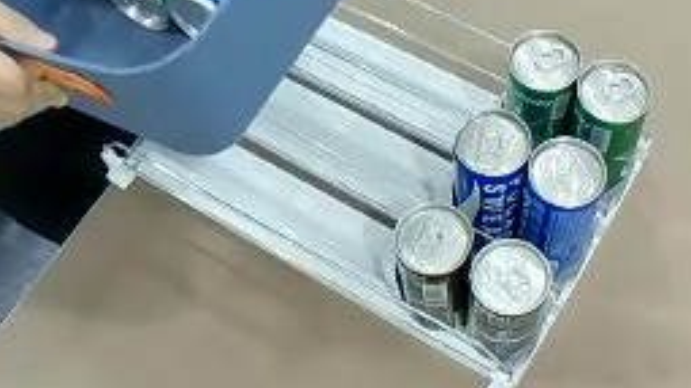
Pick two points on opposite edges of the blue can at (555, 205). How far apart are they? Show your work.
Physical size ≈ 4.6 cm
Opposite edges: (527, 201), (597, 211)
Size in pixels = sqrt((597 - 527)^2 + (211 - 201)^2) = 71 px
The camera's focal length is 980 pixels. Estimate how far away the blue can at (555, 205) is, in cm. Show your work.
Distance from the camera = focal length * physical size / size in pixels = 980 * 4.6 / 71 = 63.5 cm
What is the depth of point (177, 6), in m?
0.591
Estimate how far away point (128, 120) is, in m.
0.579
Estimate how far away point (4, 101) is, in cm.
54.4
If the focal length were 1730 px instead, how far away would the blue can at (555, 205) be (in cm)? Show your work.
Distance from the camera = focal length * physical size / size in pixels = 1730 * 4.6 / 71 = 112.1 cm
